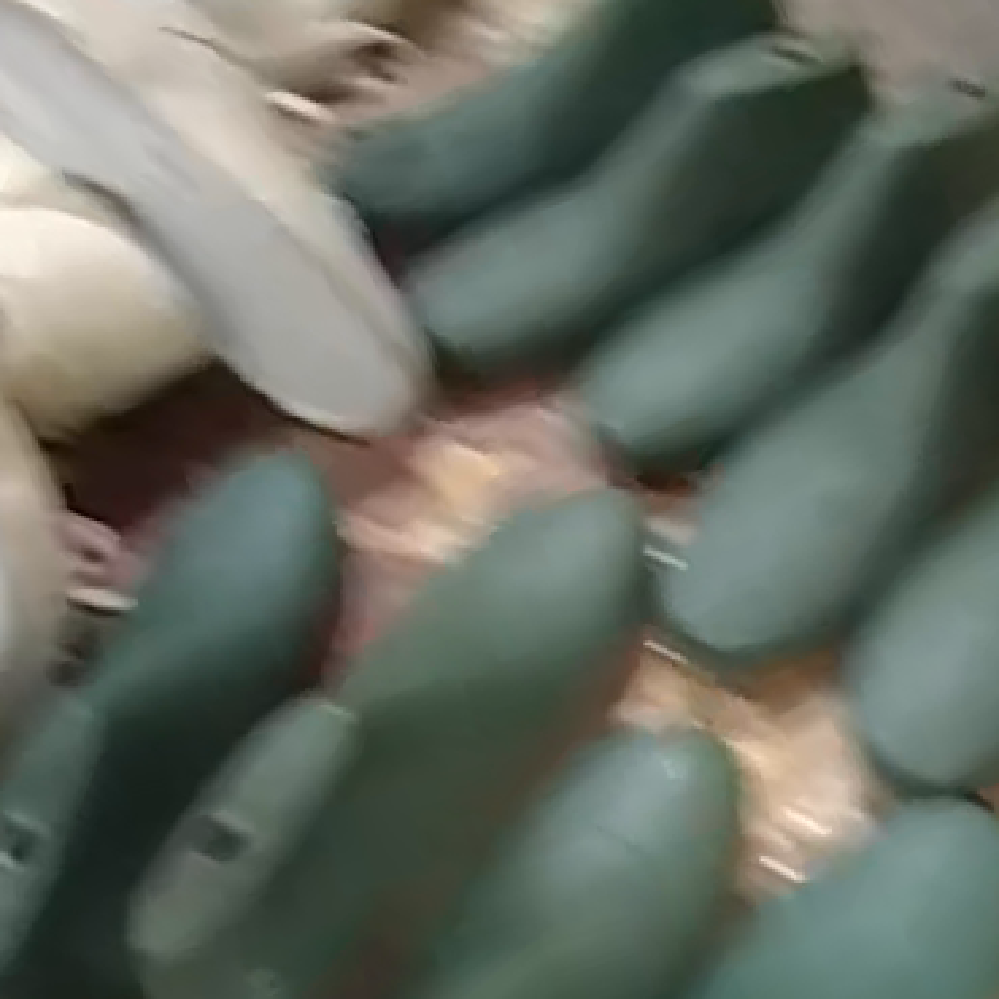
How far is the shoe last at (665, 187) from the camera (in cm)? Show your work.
Edges: (436, 355), (855, 51)
Actual size ≈ 23.7 cm
Apparent size = √((855 − 436)² + (355 − 51)²) = 518 px
Focal length ≈ 1580 px
Distance from the camera = focal length × actual size / apparent size = 1580 × 23.7 / 518 = 72.3 cm
